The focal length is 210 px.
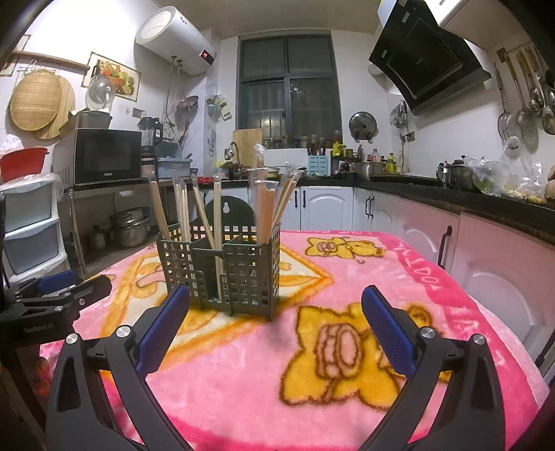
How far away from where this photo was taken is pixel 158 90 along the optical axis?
1.41 m

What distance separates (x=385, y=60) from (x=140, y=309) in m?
1.84

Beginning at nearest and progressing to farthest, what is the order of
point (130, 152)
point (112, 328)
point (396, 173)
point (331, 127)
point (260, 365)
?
1. point (260, 365)
2. point (112, 328)
3. point (130, 152)
4. point (396, 173)
5. point (331, 127)

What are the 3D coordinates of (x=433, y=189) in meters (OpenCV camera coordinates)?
(0.417, -0.103, 0.444)

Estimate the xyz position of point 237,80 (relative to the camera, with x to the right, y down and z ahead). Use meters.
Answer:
(-0.433, -1.694, 1.988)

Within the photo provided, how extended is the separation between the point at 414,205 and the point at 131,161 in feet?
4.10

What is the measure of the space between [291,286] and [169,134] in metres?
1.96

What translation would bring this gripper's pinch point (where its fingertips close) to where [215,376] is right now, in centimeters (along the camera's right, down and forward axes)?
(-6.2, 11.5, 4.3)

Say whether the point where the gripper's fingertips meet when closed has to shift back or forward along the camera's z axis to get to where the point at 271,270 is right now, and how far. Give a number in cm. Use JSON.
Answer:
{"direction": "forward", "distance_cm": 13.0}

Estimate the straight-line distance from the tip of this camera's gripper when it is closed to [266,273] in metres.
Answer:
0.13

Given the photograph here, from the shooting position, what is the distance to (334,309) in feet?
0.94

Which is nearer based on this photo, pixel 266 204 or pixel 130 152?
pixel 266 204

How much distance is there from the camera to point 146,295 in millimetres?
317

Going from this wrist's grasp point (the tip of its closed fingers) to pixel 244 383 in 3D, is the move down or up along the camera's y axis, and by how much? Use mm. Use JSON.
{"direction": "down", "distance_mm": 116}

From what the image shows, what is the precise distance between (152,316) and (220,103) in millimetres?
2419

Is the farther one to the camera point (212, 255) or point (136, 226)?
point (136, 226)

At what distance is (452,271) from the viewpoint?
1.230ft

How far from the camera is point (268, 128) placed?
2183 mm

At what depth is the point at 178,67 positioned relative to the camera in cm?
140.6

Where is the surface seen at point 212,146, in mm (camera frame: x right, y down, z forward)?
(-671, -870, 2080)

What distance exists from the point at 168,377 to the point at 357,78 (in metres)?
2.61

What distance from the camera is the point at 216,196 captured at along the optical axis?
12.65 inches

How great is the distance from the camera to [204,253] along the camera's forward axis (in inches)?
10.61

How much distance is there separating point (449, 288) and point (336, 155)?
1834 mm

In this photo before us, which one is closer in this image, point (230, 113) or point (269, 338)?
point (269, 338)

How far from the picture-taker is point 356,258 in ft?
1.55

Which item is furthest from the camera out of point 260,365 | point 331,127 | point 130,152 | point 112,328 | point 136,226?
point 331,127
